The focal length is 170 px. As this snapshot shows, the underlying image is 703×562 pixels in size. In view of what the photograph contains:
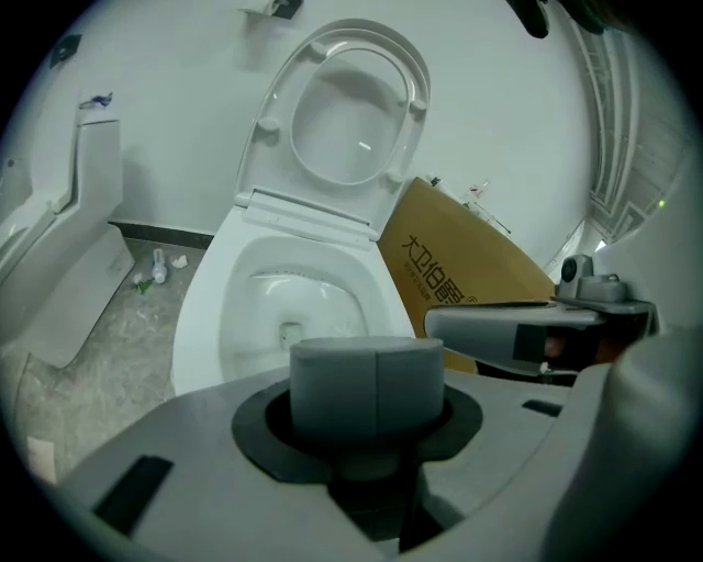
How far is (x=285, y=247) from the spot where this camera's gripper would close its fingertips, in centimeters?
30.5

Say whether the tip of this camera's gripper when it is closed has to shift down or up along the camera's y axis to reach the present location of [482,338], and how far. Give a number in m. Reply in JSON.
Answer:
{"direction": "up", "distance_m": 0.022}

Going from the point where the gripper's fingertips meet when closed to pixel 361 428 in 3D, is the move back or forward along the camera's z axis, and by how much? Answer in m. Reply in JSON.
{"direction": "back", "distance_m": 0.054}

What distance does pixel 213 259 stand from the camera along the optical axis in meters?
0.204

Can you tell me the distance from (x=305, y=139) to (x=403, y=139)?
0.754 ft

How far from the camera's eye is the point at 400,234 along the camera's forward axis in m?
0.705

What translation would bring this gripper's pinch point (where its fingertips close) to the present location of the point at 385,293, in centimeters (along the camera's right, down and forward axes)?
(5.7, -2.5, 21.8)

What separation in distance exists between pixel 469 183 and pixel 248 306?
1.090m

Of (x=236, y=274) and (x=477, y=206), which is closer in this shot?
(x=236, y=274)

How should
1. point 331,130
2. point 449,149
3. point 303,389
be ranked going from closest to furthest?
point 303,389
point 331,130
point 449,149

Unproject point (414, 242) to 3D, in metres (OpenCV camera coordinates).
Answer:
(0.245, -0.148, 0.628)

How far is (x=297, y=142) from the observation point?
0.981ft

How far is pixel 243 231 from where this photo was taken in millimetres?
275

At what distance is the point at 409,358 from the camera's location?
0.199ft

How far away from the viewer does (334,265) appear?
402mm

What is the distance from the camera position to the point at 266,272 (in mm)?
359

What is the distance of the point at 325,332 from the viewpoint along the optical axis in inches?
17.30

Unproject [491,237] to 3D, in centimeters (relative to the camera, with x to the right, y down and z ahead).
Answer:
(38.1, -11.5, 37.1)

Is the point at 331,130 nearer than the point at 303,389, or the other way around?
the point at 303,389

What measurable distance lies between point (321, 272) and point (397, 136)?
385 millimetres

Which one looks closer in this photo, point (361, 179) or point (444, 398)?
point (444, 398)

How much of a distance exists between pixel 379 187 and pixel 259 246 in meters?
0.315

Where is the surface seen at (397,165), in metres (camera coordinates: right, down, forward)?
(0.110, -0.284, 0.357)

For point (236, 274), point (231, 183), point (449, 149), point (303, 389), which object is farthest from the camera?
point (449, 149)

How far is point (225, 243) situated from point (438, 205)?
25.37 inches

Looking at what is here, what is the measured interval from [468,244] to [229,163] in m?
0.887

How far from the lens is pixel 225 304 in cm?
17.7
